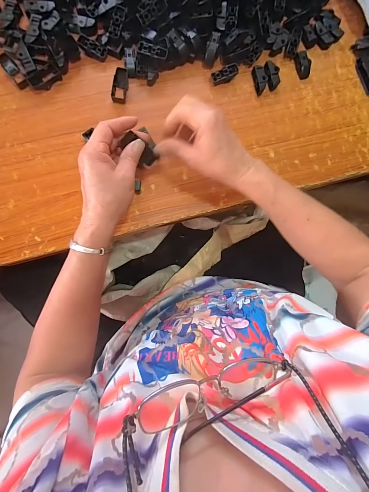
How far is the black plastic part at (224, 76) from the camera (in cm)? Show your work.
Edges: (211, 82), (238, 67)
Actual span ~ 5.2 cm
Span in pixels = sqrt((238 - 211)**2 + (82 - 67)**2) = 31 px
Focal length ~ 270 px
Distance from the camera = focal length * actual span / span in pixels = 270 * 5.2 / 31 = 45.3 cm
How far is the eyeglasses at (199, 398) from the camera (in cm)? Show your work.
Edges: (122, 426), (276, 400)
Actual span ~ 12.7 cm
Span in pixels = sqrt((276 - 122)**2 + (426 - 400)**2) = 156 px
Distance from the camera = focal length * actual span / span in pixels = 270 * 12.7 / 156 = 22.0 cm
